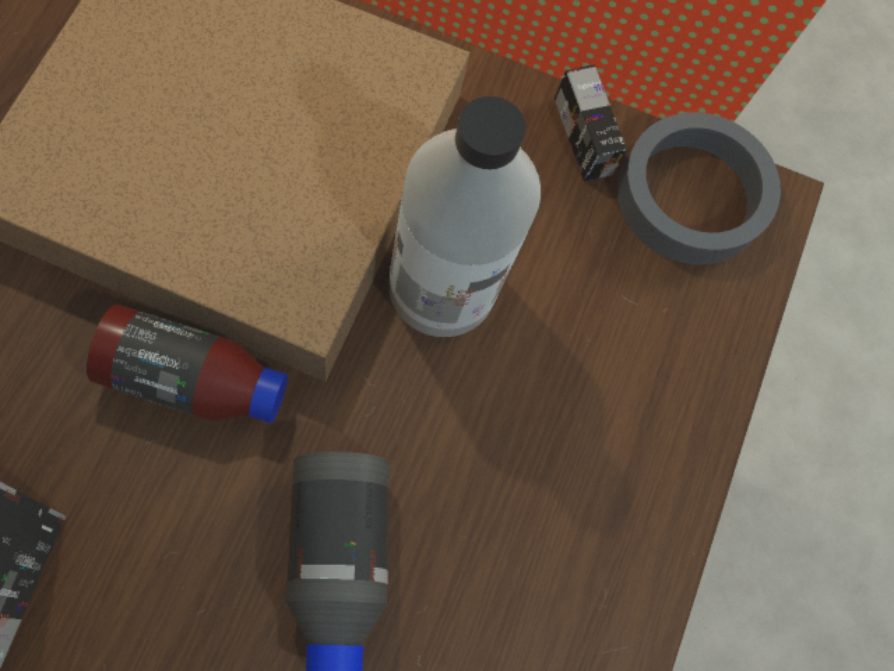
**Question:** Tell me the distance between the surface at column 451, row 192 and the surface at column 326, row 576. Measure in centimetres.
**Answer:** 20.6

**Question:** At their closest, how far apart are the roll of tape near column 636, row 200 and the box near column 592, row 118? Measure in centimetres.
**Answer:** 0.5

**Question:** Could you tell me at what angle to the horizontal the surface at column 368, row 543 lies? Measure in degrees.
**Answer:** 35

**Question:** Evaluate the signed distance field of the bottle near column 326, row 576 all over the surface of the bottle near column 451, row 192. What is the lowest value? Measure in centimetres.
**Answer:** 9.1

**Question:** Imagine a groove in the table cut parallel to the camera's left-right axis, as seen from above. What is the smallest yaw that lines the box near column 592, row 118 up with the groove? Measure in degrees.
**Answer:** 74

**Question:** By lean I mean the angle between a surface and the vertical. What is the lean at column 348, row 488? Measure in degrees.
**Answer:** 81

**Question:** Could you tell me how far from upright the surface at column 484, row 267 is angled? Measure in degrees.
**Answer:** 0

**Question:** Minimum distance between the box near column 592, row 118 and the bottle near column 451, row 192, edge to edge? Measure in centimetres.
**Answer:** 8.9

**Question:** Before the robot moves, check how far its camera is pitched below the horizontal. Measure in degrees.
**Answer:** 70

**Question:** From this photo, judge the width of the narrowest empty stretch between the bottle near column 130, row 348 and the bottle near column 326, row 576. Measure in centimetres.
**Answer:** 2.6

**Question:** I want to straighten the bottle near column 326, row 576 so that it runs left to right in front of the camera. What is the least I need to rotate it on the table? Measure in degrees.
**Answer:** 90

